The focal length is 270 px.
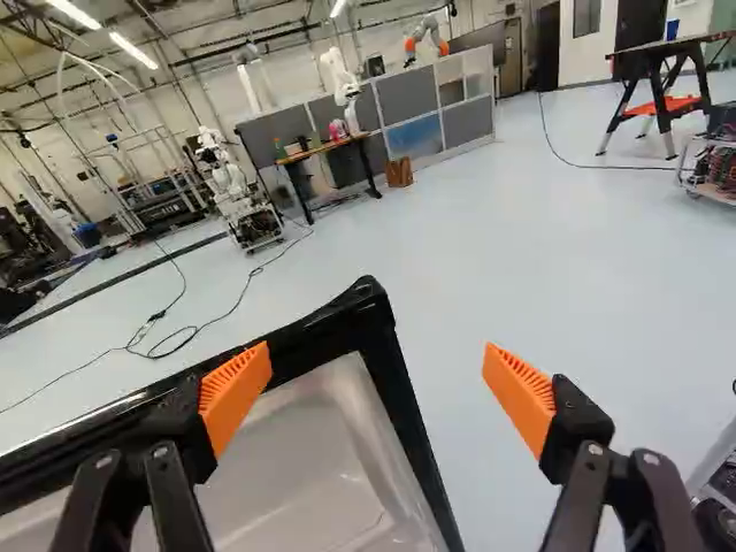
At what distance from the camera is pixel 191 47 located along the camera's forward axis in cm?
579.2

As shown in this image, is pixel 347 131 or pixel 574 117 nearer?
pixel 347 131

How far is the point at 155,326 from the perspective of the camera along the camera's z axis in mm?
2156

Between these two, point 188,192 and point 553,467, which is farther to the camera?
point 188,192

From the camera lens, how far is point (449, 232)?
212.9 cm

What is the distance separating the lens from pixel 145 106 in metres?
5.814

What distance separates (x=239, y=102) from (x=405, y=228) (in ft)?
21.687

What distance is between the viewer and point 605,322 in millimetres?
1107

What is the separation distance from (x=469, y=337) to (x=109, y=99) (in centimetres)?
856.4

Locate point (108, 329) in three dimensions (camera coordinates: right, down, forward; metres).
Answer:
(-2.354, 0.361, 2.335)

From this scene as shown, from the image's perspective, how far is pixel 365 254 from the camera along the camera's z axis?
86.55 inches

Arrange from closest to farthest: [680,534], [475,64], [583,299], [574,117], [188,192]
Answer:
[680,534] < [583,299] < [475,64] < [574,117] < [188,192]

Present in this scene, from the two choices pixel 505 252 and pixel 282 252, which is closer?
pixel 505 252

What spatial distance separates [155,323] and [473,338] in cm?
242.6

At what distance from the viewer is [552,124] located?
423.3 centimetres

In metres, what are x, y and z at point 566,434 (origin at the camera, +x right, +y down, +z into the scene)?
(0.075, 0.059, 0.109)

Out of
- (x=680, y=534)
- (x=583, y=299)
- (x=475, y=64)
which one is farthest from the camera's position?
(x=475, y=64)

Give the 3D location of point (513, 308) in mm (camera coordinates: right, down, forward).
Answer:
(632, 99, 1299)

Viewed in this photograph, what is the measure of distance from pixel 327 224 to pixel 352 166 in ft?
3.318

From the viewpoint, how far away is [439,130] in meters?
3.792

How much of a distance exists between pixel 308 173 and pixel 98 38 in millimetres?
6083

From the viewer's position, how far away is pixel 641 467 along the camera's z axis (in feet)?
0.316

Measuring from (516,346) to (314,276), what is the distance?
1489 millimetres
